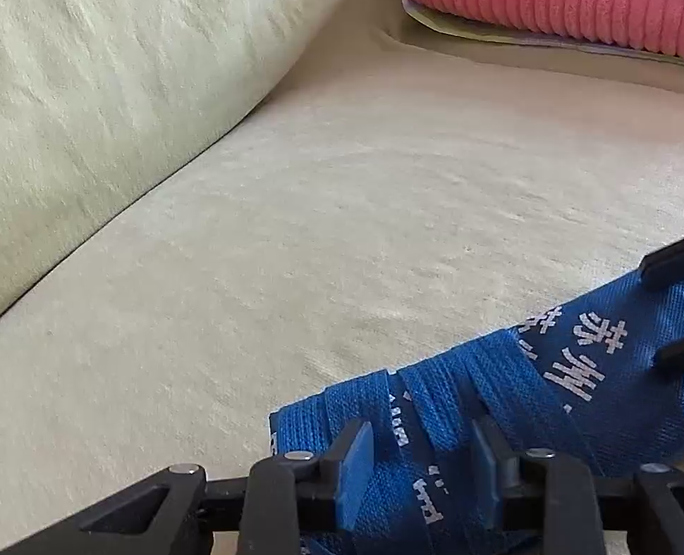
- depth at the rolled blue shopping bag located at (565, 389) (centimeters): 14.8
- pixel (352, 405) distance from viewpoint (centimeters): 16.2
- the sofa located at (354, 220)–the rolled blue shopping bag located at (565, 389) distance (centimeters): 18.8
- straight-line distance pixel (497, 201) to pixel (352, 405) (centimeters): 17.6
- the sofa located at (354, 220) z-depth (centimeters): 31.2
